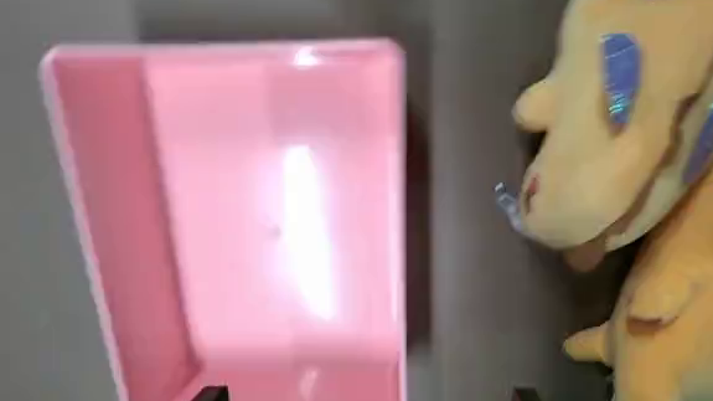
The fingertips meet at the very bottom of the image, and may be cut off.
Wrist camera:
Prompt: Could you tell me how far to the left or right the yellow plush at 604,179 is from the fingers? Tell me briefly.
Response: Probably 139 mm right.

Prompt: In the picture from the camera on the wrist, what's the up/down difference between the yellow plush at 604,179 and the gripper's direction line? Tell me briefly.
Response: A correction of 69 mm up.

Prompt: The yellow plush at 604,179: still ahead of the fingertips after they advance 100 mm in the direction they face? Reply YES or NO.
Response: YES.

